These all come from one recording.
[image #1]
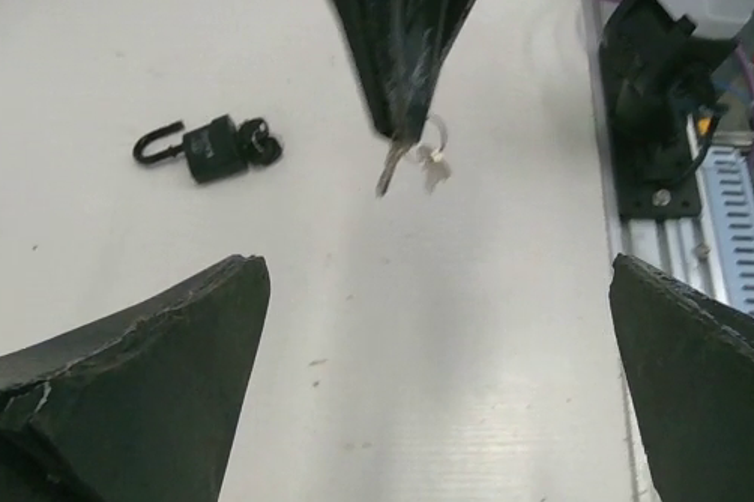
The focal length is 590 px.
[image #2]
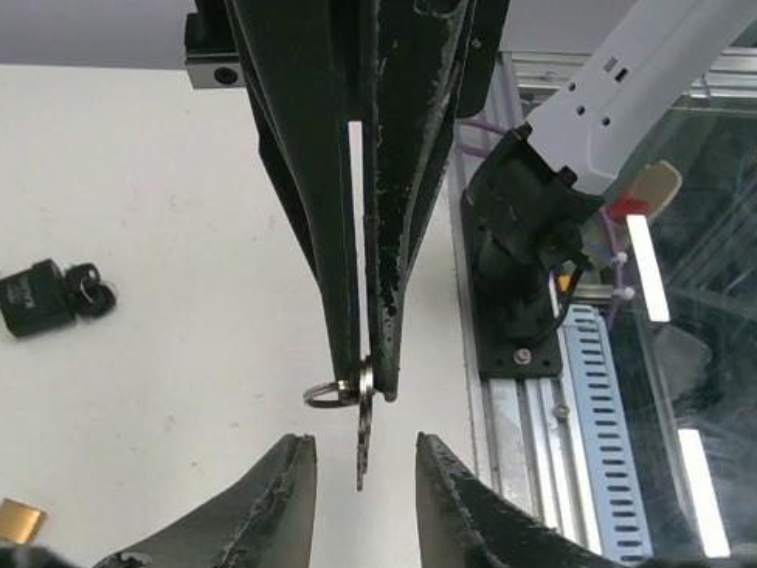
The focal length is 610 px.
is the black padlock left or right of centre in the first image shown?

left

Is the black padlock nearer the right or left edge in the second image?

left

